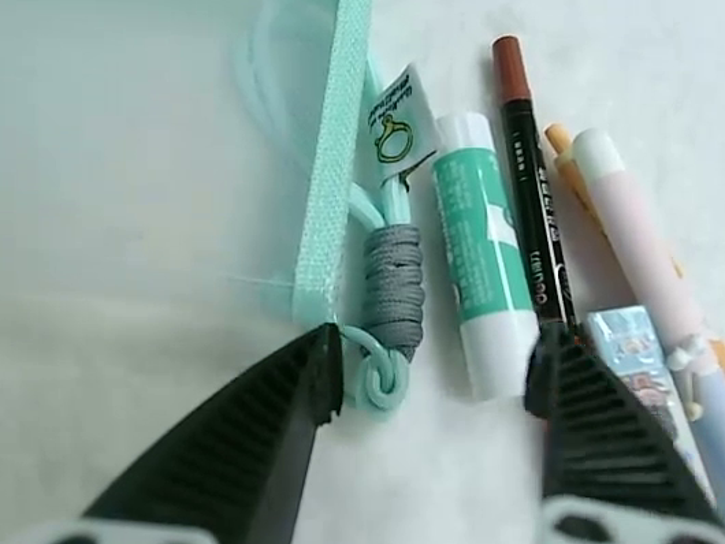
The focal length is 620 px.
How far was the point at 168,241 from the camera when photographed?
0.175m

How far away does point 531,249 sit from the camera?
0.561 ft

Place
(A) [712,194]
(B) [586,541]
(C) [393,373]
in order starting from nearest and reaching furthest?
(B) [586,541] < (C) [393,373] < (A) [712,194]

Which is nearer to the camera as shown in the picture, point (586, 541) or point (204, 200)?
point (586, 541)

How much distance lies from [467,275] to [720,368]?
0.226 ft

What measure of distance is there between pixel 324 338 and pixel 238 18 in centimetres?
12.4

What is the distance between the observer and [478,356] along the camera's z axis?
0.158 m

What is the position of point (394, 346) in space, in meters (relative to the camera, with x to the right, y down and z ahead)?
(0.008, 0.019, 0.154)

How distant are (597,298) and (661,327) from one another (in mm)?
22

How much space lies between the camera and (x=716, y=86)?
0.667 ft

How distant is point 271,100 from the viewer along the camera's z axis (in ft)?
0.624

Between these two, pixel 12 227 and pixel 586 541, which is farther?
pixel 12 227

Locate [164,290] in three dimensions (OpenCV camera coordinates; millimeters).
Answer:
(-54, 5, 171)

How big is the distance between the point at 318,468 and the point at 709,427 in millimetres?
99

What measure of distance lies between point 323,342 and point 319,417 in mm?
15

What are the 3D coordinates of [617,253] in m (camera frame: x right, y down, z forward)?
(0.069, -0.005, 0.165)

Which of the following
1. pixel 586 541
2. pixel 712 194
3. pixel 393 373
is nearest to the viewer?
pixel 586 541

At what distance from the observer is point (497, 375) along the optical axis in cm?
15.5

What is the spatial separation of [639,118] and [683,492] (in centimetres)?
14.7

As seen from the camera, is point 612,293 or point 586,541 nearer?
point 586,541

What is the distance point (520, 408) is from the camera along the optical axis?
0.547ft

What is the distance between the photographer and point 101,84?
188 mm

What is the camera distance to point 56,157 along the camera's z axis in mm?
180
